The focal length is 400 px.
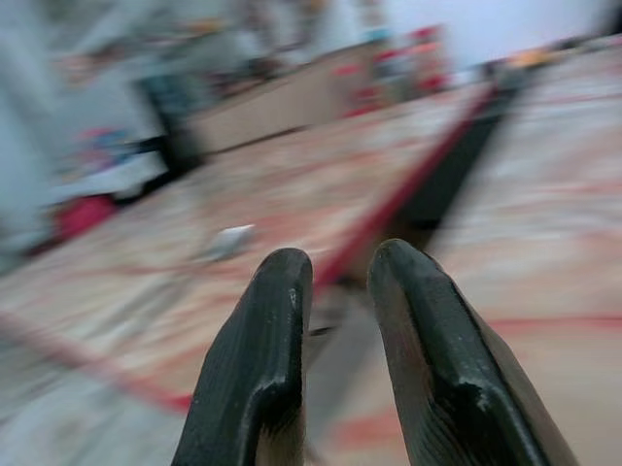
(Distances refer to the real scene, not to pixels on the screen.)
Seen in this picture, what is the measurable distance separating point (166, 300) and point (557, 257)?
316 millimetres

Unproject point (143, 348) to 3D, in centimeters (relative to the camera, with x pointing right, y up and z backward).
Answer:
(-13.2, -9.0, -30.1)

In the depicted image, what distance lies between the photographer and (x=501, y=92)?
2.721 feet

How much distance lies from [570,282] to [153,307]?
0.33 m

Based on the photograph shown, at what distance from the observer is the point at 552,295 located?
0.20 meters

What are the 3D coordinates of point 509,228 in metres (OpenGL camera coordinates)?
(0.139, 0.002, -0.279)

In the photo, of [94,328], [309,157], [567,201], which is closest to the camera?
[567,201]

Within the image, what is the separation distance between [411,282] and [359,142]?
2.323 feet

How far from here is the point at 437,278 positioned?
7.5 cm

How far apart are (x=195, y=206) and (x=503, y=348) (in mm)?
679

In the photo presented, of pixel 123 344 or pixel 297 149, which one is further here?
pixel 297 149

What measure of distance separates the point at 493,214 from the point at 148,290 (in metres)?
0.33

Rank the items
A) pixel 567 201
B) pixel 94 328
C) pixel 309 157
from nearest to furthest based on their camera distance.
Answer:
pixel 567 201
pixel 94 328
pixel 309 157

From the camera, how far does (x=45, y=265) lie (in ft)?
2.20

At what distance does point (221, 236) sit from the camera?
0.47 meters

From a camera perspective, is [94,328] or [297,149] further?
[297,149]

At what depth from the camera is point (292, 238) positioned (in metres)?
0.40

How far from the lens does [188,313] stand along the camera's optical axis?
0.33 m

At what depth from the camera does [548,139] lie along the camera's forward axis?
1.388 feet

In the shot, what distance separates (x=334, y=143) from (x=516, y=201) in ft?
1.71

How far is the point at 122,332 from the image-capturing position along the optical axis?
33.6 cm

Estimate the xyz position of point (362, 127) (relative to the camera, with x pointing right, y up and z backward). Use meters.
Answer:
(0.101, 0.224, -0.846)

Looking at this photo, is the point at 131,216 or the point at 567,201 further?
the point at 131,216
